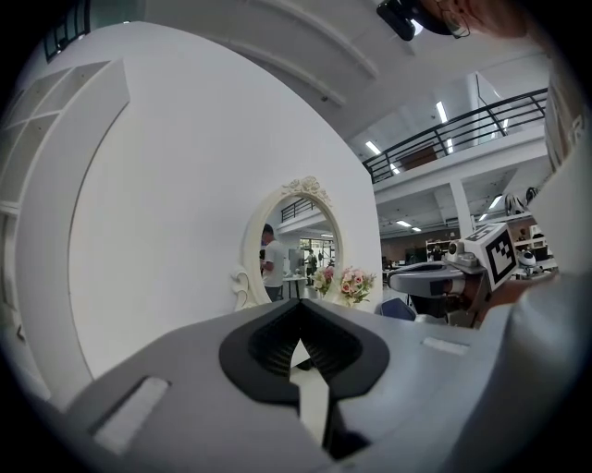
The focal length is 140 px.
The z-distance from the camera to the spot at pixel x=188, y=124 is 409 millimetres.
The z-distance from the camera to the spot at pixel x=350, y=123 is 3257 millimetres.
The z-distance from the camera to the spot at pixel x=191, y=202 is 414 millimetres.
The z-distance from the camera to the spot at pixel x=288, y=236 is 597 millimetres.
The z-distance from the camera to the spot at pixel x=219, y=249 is 449 millimetres.
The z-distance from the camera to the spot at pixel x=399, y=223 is 4564 millimetres.
